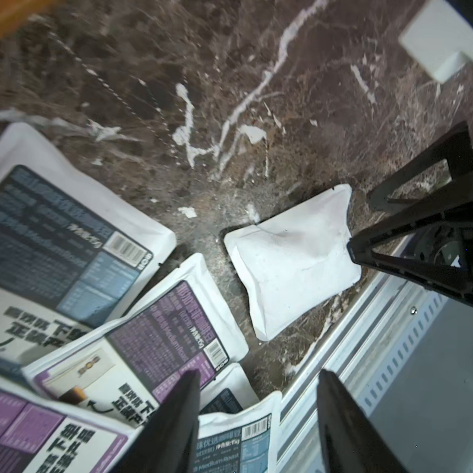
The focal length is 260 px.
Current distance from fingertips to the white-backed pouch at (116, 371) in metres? 0.111 m
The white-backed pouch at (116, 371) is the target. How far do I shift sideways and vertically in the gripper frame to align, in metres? 0.086 m to the left, 0.053 m down
